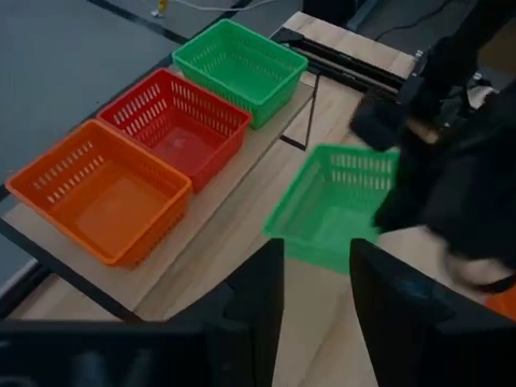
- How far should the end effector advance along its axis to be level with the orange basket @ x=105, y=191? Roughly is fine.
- 0.29 meters
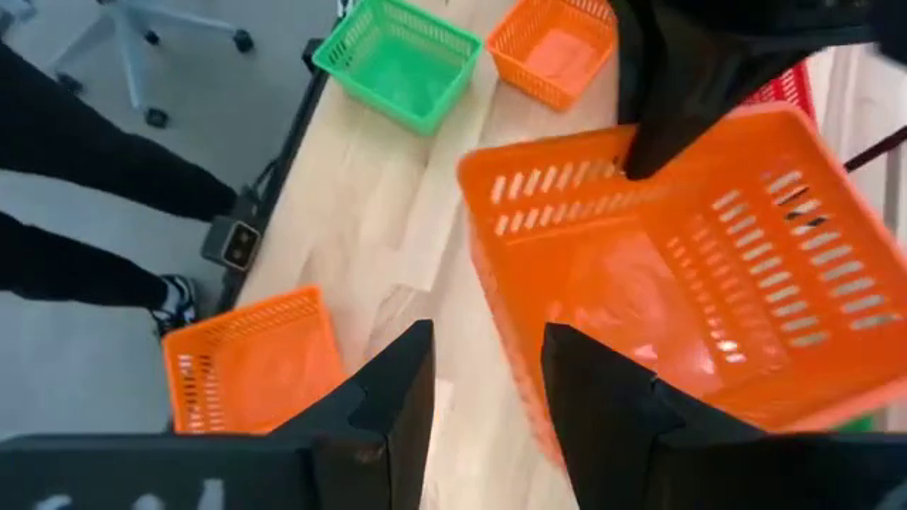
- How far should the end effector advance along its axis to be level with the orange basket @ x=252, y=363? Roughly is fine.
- 0.30 meters
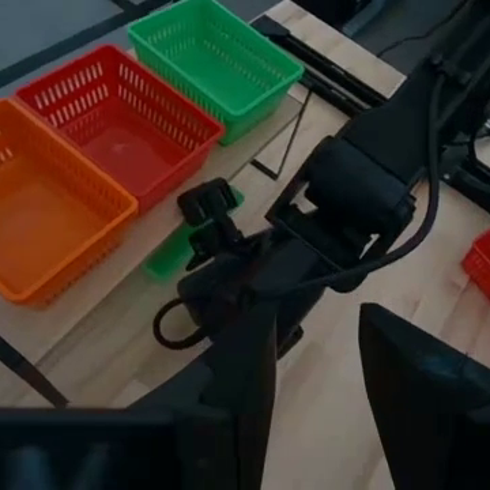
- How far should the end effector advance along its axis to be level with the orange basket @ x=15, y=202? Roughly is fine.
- 0.27 meters
